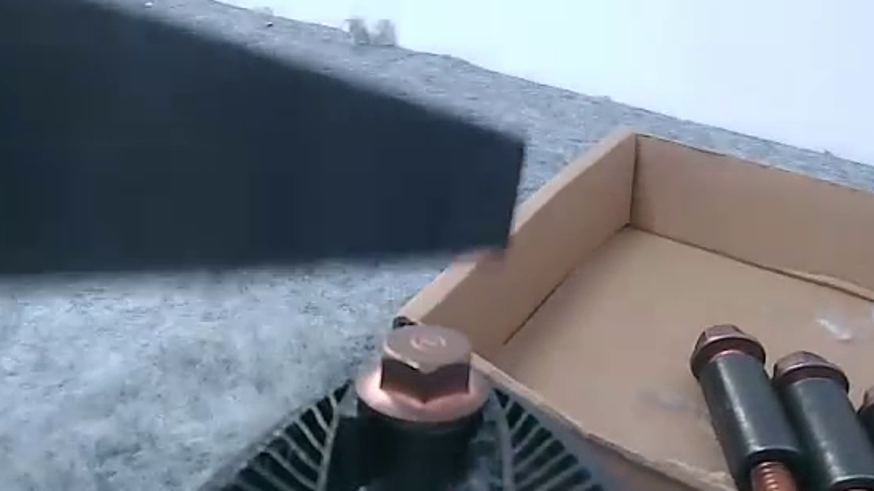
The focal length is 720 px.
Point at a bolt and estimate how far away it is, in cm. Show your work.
Pixel: (758, 440)
Edges: (720, 441), (787, 416)
Size in pixels = √((787 − 720)² + (441 − 416)²) = 72 px
Real size ≈ 1.7 cm
Depth = focal length × real size / size in pixels = 720 × 1.7 / 72 = 17.0 cm
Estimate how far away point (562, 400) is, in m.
0.198
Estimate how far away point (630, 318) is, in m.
0.230
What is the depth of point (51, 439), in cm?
18.3
